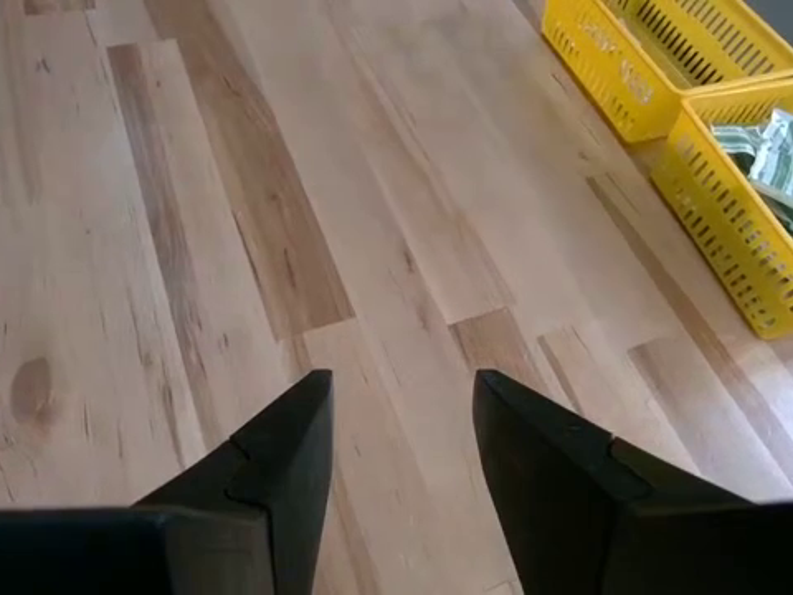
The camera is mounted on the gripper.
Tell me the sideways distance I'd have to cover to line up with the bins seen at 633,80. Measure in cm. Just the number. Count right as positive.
16.0

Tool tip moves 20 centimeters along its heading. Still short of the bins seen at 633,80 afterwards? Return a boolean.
True

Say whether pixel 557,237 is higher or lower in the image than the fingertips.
Higher

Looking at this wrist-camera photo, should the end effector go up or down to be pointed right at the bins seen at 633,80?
up

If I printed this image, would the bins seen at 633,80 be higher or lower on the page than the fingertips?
Higher

